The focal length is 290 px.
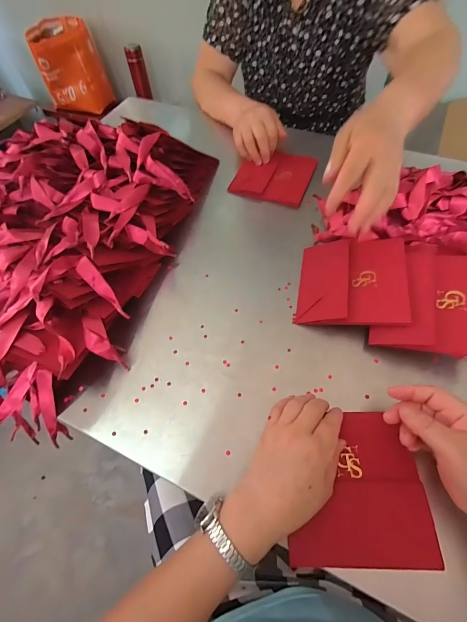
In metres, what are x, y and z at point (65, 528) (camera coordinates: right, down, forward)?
(-0.563, 0.729, 0.978)

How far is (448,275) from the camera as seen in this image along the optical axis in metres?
0.38

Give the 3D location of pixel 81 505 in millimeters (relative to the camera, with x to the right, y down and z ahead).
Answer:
(-516, 663, 995)

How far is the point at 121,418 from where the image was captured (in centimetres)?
35.5

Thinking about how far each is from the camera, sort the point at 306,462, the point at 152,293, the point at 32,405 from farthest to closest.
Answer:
the point at 152,293
the point at 32,405
the point at 306,462

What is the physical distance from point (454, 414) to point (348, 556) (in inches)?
6.63

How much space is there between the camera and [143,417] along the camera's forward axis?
35.5 cm

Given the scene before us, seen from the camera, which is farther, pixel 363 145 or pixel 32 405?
pixel 32 405

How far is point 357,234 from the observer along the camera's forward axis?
1.496 feet

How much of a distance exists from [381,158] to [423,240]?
0.560 feet

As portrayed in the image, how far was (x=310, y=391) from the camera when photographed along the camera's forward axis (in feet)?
1.19

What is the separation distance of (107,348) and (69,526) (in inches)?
39.27

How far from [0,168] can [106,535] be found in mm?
1083

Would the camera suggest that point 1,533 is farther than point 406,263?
Yes

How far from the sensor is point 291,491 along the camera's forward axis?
0.27 meters

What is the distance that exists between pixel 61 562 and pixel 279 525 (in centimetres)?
110.9

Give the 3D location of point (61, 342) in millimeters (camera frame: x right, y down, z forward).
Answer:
(-209, 39, 356)

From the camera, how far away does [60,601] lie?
923 mm

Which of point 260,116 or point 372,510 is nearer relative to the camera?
point 372,510

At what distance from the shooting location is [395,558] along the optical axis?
0.28 meters

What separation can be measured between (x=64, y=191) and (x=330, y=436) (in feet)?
1.68

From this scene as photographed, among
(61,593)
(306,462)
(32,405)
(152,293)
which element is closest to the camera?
(306,462)

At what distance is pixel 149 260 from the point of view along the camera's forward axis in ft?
1.49
